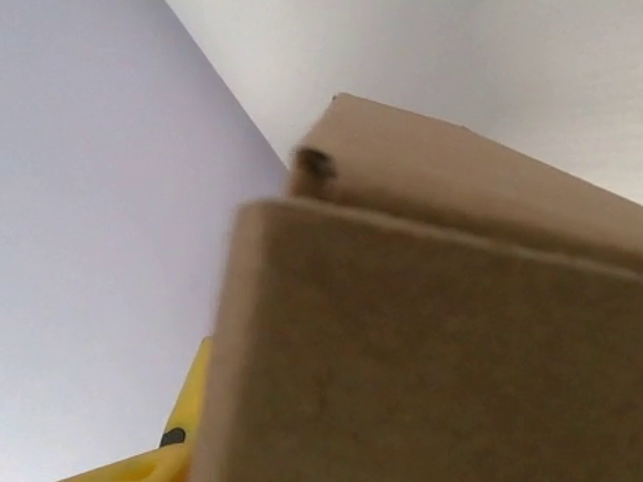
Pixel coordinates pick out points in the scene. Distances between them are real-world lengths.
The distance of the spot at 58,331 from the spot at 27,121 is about 21.3 cm.
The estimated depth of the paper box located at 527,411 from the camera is 5.0 cm.
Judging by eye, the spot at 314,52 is 36.6 cm from the camera.
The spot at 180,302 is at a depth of 66.4 cm.
